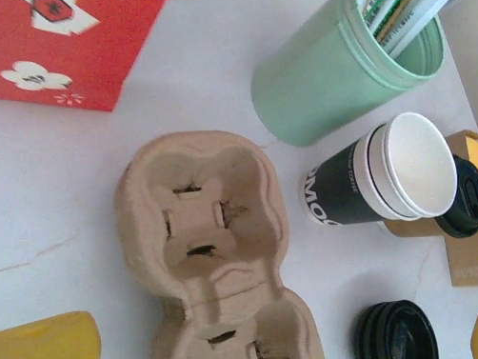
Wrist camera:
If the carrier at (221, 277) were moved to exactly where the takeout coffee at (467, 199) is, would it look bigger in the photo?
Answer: no
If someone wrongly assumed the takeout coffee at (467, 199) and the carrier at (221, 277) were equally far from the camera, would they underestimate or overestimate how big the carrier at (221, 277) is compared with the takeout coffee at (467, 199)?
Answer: overestimate
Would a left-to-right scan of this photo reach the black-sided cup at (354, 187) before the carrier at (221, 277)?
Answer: no
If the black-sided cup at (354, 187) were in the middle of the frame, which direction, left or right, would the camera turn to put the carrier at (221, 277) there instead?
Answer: left
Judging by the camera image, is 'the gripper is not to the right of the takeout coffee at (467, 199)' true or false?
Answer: true
